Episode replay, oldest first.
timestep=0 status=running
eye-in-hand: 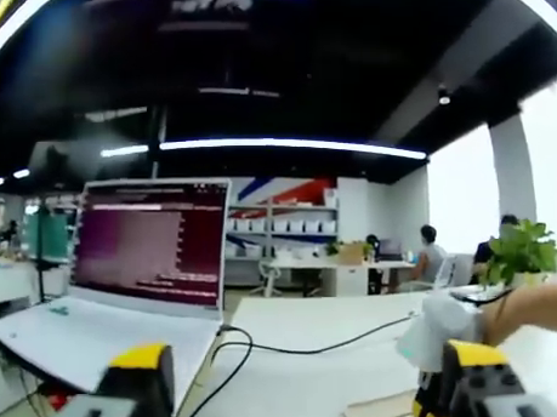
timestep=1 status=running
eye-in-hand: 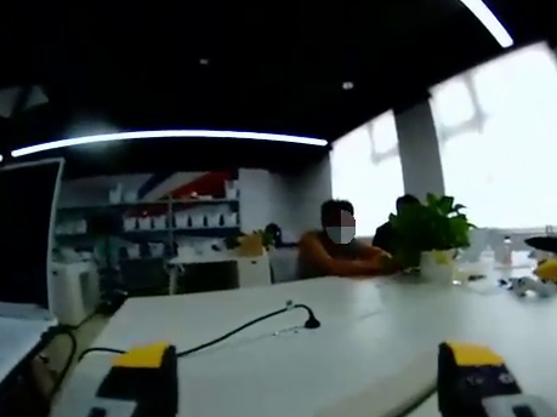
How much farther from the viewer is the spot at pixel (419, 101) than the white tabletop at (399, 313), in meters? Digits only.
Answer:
2.04
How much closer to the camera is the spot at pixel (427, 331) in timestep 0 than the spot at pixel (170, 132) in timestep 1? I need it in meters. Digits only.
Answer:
3.26
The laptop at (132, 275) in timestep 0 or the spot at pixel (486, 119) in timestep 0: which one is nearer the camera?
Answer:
laptop at (132, 275) in timestep 0
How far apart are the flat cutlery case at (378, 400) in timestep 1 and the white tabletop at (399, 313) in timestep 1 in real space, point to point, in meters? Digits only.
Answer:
0.42
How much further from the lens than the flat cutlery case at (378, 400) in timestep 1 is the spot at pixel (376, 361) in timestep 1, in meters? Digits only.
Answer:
0.14
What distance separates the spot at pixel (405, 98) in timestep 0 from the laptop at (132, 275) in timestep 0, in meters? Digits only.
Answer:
3.21
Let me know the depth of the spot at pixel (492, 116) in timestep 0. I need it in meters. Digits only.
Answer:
2.24
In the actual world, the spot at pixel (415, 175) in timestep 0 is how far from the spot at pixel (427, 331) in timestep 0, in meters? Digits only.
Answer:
5.02
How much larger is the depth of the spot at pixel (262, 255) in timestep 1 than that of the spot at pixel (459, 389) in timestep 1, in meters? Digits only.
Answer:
2.86
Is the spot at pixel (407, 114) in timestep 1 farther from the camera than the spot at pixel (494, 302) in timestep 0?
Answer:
Yes
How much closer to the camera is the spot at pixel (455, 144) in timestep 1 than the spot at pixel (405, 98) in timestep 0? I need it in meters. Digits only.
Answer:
0.43
